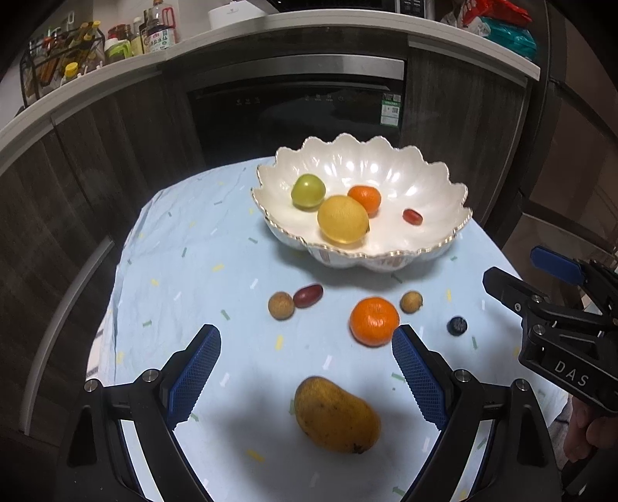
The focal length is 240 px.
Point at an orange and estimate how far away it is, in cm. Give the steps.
Pixel: (374, 317)
Endpoints: (361, 343), (385, 299)
Size in the image = sqrt((385 - 361)^2 + (343 - 299)^2) = 50 px
Real size ≈ 4.4 cm
Depth = focal length * real size / size in the image = 240 * 4.4 / 50 = 21.1 cm
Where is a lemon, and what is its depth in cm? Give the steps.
Pixel: (342, 216)
Endpoints: (328, 198), (357, 240)
Size in the image = sqrt((357 - 328)^2 + (240 - 198)^2) = 51 px
Real size ≈ 5.8 cm
Depth = focal length * real size / size in the image = 240 * 5.8 / 51 = 27.3 cm
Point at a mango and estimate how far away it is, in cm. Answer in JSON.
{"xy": [335, 419], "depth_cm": 14.0}
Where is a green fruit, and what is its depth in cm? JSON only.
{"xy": [309, 190], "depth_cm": 30.6}
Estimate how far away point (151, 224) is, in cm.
34.2
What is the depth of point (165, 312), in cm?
23.7
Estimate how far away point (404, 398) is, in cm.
17.1
